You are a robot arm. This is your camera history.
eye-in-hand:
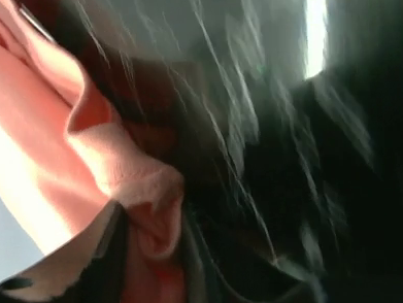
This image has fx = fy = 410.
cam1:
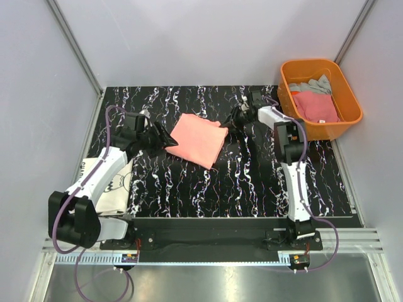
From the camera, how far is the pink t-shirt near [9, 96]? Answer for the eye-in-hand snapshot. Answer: I'd say 16.0 cm.
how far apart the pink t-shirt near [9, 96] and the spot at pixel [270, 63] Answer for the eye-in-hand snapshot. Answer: Straight line: 12.4 cm.
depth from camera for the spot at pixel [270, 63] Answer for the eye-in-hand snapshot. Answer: The camera is 7.8 cm from the spot at pixel [270, 63].
